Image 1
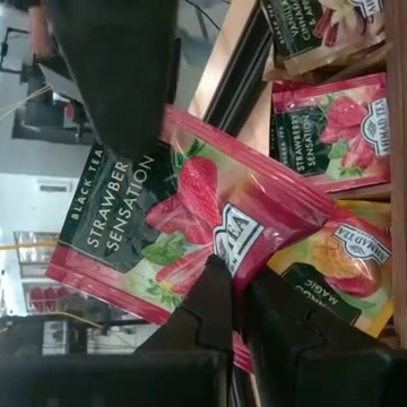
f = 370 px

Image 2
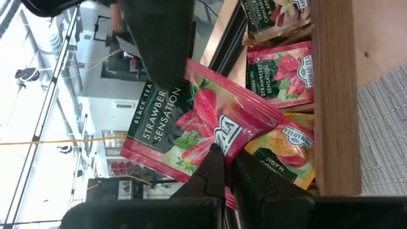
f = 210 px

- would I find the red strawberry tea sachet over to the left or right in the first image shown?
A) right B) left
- A) right
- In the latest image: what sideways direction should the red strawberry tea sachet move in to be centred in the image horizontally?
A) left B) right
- A) left
